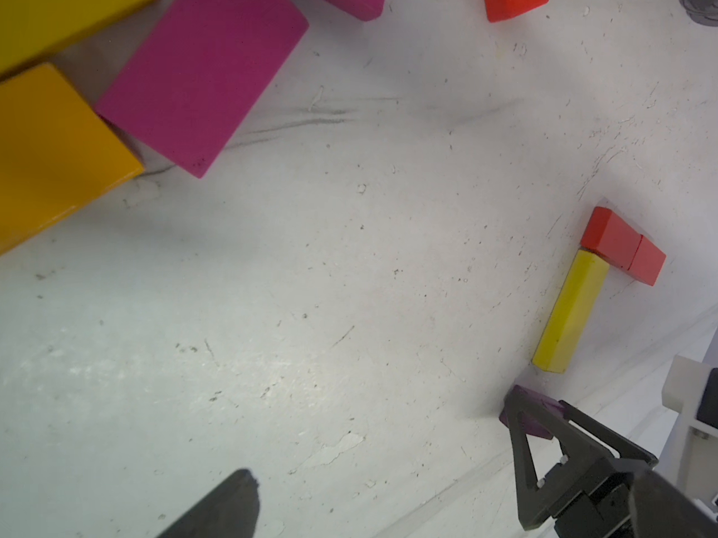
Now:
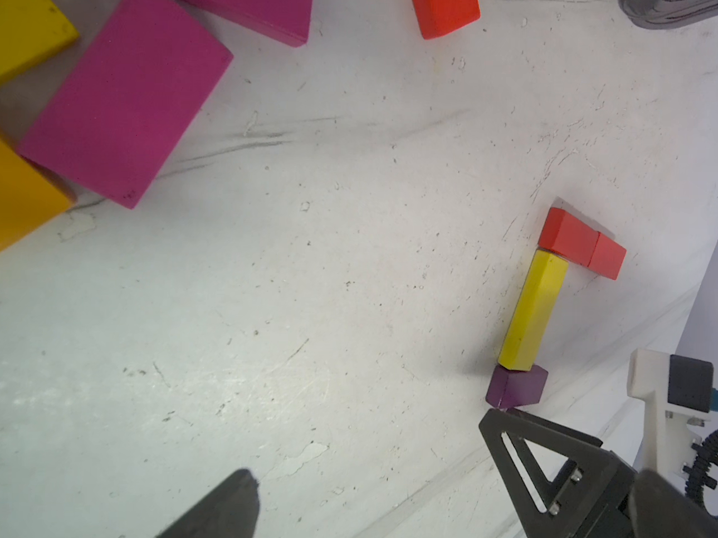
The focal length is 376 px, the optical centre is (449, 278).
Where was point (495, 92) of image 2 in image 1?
[552, 82]
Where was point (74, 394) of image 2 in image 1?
[128, 367]
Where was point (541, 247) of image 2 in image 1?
[584, 247]
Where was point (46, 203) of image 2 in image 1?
[118, 166]
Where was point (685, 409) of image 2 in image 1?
moved
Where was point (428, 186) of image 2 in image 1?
[480, 176]
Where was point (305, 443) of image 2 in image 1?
[343, 432]
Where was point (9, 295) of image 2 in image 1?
[73, 260]
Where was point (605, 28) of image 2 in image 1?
[663, 22]
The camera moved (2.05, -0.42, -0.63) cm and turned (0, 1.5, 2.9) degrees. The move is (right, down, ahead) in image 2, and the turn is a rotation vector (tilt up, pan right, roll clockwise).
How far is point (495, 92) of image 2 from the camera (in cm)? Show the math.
In image 1: (552, 82)
Lens distortion: small, but non-square pixels can throw off triangulation
Depth ≈ 22.2 cm
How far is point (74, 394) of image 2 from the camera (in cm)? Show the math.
In image 1: (128, 367)
Lens distortion: small
With the camera's turn undone = (128, 367) rotated by (0, -1.5, -2.9) degrees = (116, 386)
Shift in x = 116 - 74 = 42 px
Pixels from centre = 116 - 449 = -333 px
Depth = (focal length * move right - pixels from centre * move ahead) / shift = (376 * 2.05 - (-333) * (-0.63)) / 42 = (770.8 - 209.79) / 42 = 561.01 / 42 = 13.4 cm
